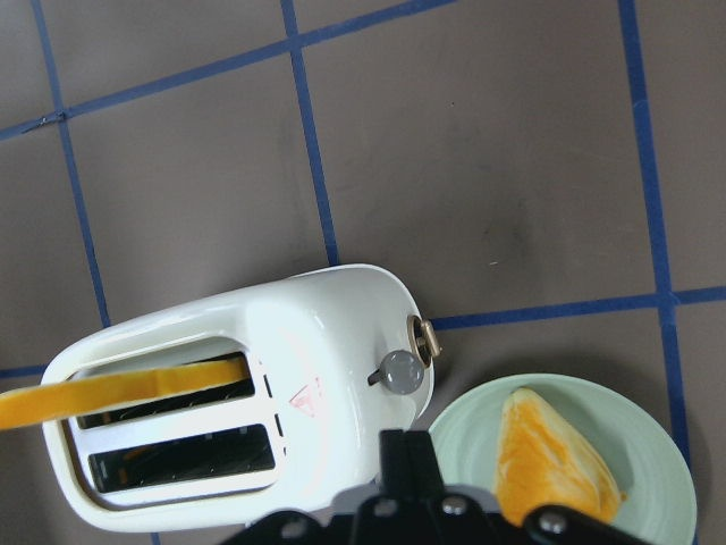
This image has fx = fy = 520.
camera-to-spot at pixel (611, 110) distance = 35.7cm
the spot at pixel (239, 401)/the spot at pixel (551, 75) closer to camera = The spot at pixel (239, 401)
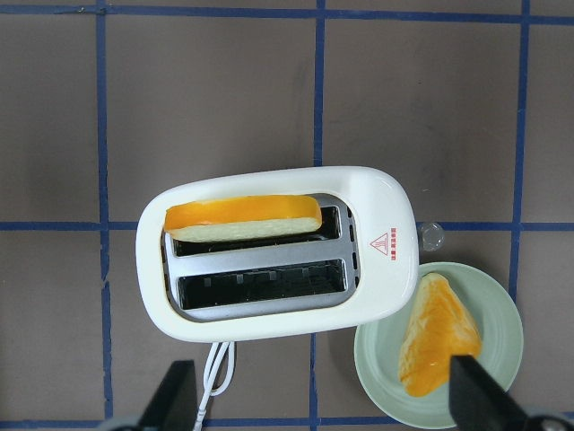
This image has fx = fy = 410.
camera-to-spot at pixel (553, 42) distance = 47.5cm
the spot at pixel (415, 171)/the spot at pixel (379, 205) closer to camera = The spot at pixel (379, 205)
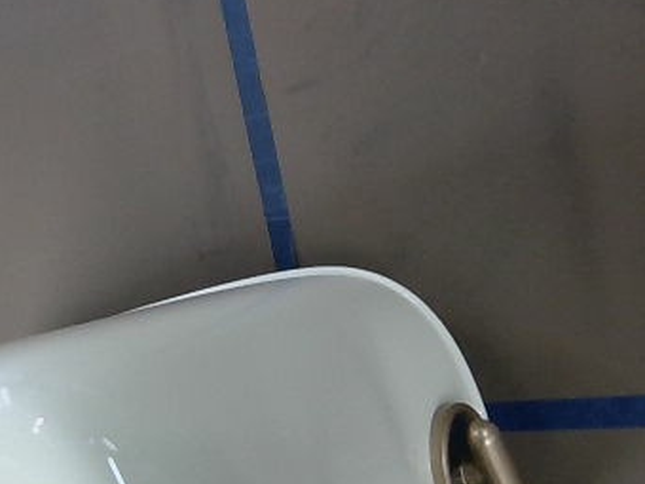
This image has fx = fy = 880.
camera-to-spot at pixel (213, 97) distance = 31.5cm
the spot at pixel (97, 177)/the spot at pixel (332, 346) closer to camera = The spot at pixel (332, 346)
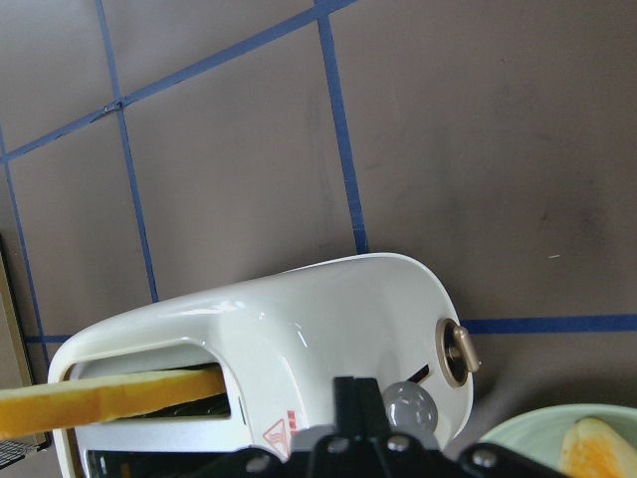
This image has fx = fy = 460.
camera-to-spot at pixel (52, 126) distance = 52.3cm
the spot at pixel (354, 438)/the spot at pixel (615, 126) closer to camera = The spot at pixel (354, 438)
